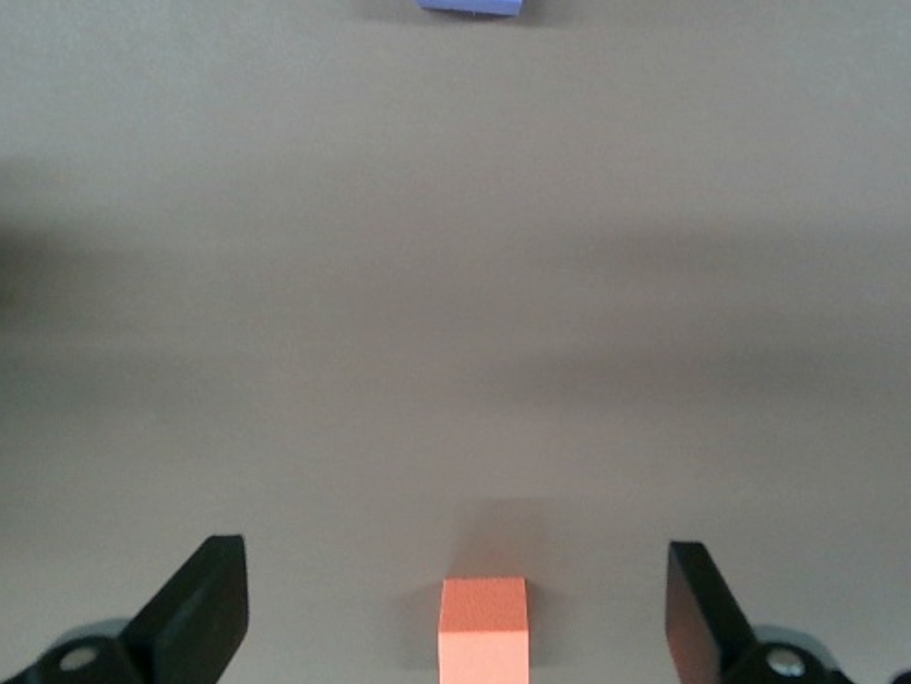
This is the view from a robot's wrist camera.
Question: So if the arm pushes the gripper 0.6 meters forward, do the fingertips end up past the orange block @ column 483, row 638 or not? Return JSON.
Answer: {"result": true}

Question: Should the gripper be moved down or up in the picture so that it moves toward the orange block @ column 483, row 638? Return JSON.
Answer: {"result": "down"}

